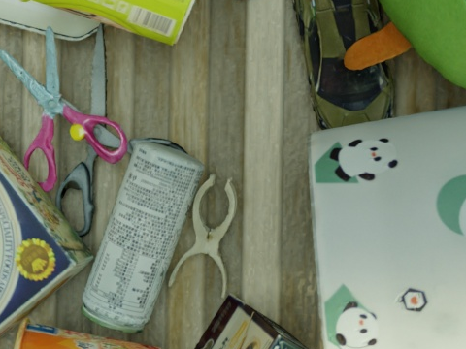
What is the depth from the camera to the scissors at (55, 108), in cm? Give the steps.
Edge pixels: (44, 31), (93, 218)
Actual span across the line of sight ≈ 15.8 cm
Span in the image = sqrt((93 - 44)^2 + (218 - 31)^2) = 193 px
Focal length ≈ 890 px
Depth = focal length * actual span / span in the image = 890 * 15.8 / 193 = 72.9 cm
